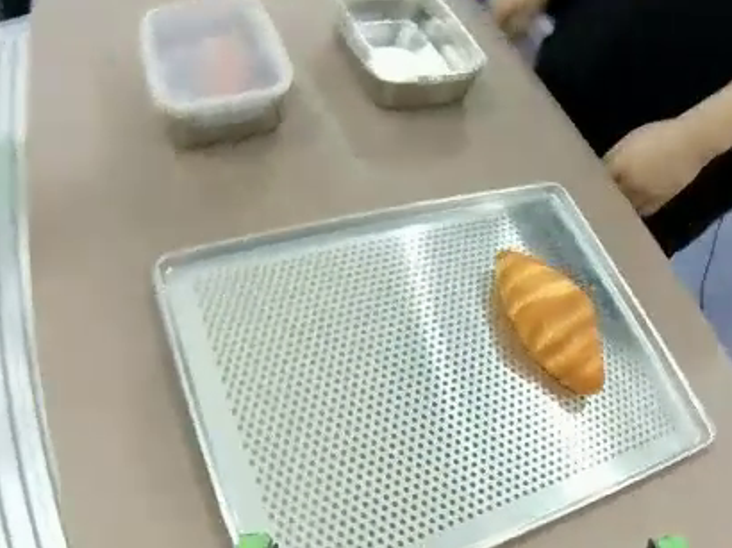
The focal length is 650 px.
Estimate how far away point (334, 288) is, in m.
0.525
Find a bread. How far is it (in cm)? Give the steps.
Location: (549, 322)
Edge pixels: (513, 251), (598, 389)
Apparent size = sqrt((598 - 513)**2 + (389 - 251)**2) = 162 px
Physical size ~ 13.9 cm
Depth = focal length * physical size / apparent size = 650 * 13.9 / 162 = 55.8 cm
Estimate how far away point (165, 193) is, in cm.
52.7
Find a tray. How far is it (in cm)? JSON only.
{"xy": [372, 406], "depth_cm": 48.4}
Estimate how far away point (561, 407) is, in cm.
52.9
